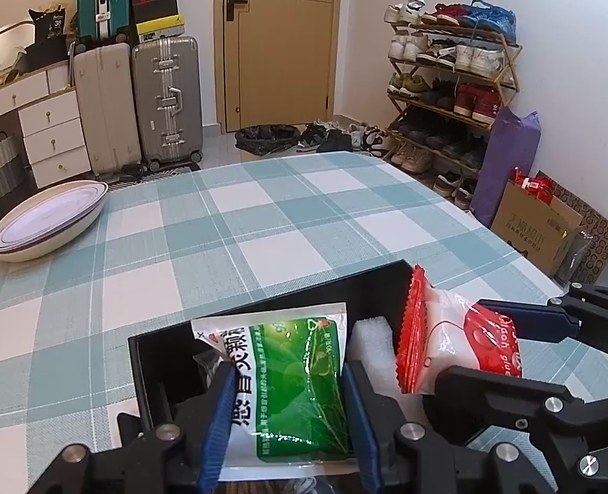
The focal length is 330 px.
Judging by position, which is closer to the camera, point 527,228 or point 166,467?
point 166,467

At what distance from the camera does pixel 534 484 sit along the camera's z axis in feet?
0.150

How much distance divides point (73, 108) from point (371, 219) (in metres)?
1.659

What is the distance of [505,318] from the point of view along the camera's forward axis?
0.437 feet

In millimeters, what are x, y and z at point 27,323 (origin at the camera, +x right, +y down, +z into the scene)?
(-269, 65, 223)

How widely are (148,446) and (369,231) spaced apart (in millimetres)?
344

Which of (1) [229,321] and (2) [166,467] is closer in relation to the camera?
(2) [166,467]

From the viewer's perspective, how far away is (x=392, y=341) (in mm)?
203

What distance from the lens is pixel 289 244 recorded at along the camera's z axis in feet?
1.143

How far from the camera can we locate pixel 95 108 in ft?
4.266

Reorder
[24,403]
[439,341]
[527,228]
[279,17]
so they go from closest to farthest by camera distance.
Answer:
[439,341], [24,403], [527,228], [279,17]

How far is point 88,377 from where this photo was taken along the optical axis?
19.2 cm

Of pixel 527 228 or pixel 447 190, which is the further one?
pixel 447 190

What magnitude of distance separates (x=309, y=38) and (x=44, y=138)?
73.58 inches

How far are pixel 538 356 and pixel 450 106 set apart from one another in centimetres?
140.6

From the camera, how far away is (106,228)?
36.2 centimetres

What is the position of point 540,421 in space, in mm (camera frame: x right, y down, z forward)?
(82, 56, 77)

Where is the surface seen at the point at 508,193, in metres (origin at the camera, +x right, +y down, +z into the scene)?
(0.793, -0.231, 1.072)

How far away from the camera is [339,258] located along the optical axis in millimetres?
333

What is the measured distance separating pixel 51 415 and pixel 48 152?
1738 millimetres

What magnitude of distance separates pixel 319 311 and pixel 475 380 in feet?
0.244

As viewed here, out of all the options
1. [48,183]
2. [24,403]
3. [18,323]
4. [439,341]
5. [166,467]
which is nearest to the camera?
[166,467]

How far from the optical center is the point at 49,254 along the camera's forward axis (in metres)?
0.313
